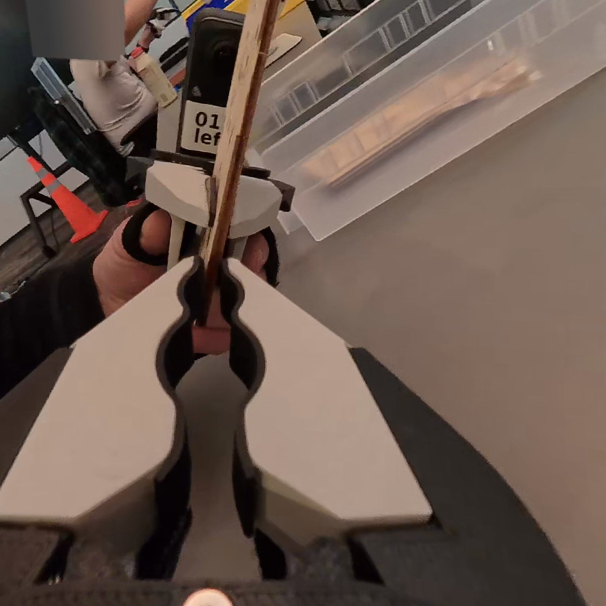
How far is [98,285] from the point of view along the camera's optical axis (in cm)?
29.6

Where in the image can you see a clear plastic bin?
[446, 68]

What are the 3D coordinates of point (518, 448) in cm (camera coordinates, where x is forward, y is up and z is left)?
(22.6, -6.5, -9.1)

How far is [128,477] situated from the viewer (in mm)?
64

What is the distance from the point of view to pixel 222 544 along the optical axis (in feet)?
0.815

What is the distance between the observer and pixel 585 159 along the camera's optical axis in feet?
1.136

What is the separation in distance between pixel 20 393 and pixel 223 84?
24.3cm

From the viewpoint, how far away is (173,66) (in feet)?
5.858

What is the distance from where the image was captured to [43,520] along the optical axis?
0.057 metres

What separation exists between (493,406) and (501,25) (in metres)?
0.277

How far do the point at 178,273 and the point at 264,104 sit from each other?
464 mm

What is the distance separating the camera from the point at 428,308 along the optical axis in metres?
0.310

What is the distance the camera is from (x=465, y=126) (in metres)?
0.403

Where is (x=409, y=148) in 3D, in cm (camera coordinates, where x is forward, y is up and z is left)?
(39.8, 12.5, -7.9)
